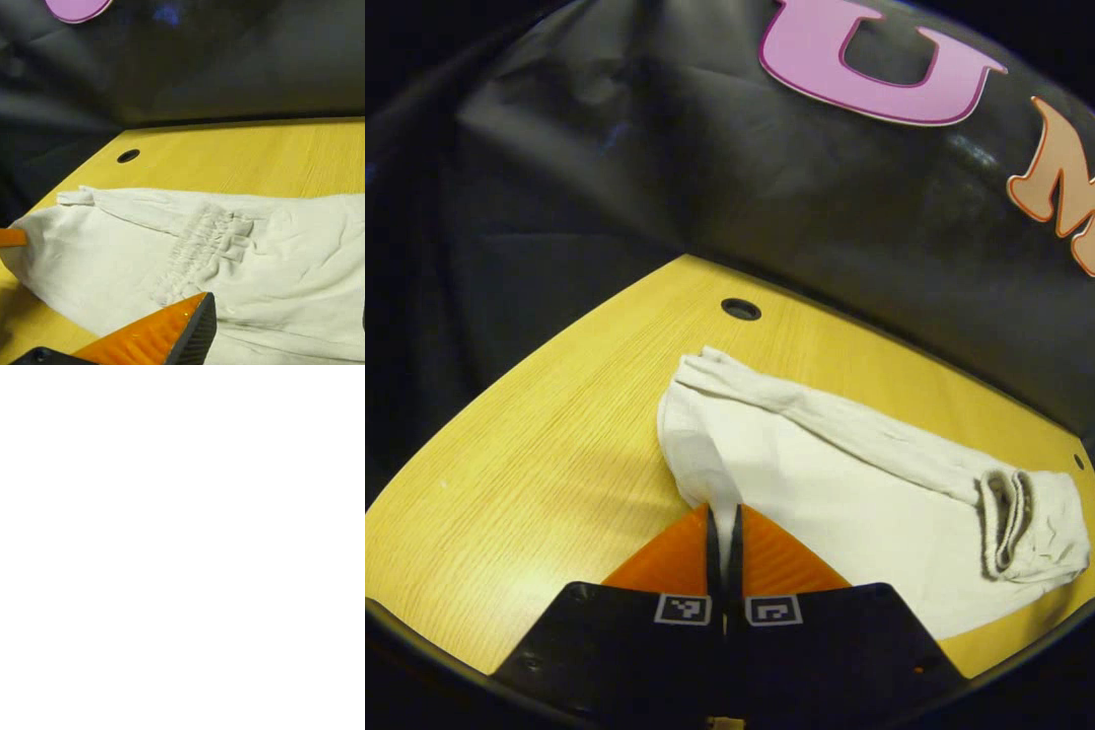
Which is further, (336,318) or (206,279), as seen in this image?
(206,279)

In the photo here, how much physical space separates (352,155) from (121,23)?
0.533 m

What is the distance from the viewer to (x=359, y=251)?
0.831ft

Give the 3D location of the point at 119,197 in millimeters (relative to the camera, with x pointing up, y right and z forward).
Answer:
(-29, -110, 537)

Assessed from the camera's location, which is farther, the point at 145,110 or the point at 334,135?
the point at 145,110

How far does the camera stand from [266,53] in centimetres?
50.8

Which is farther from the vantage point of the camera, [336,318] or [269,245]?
[269,245]

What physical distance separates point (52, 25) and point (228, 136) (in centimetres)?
51.5

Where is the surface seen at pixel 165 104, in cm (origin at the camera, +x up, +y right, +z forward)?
(19.5, -4.4, 69.6)

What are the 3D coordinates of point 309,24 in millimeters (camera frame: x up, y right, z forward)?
(302, 192, 431)

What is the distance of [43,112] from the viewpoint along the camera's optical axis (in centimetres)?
79.4

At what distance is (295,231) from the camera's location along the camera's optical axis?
0.314 m

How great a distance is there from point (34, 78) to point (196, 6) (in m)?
0.474

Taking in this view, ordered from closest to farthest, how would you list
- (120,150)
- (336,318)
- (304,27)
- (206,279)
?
(336,318)
(206,279)
(304,27)
(120,150)

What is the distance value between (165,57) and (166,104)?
13.0 centimetres

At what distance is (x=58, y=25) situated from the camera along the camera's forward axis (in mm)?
603

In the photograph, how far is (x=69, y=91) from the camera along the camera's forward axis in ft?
2.423

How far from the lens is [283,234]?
32.1cm

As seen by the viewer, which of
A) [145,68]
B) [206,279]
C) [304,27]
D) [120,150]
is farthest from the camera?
[120,150]

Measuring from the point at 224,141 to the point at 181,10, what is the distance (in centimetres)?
31.2

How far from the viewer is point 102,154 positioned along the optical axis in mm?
834

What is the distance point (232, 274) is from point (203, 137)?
0.450 meters

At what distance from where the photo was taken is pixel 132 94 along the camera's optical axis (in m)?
0.707
